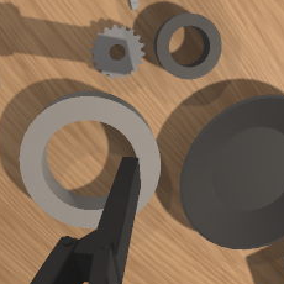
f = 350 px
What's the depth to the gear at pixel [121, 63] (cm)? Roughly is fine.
Around 26 centimetres.

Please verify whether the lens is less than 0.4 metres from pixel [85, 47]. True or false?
true

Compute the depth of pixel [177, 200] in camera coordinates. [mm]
It's about 315 millimetres away.

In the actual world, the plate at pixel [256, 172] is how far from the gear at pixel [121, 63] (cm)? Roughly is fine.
It's about 16 centimetres.

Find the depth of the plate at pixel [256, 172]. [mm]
I'd estimate 310 millimetres.

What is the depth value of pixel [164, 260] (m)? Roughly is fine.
The camera is 0.33 metres from pixel [164, 260].

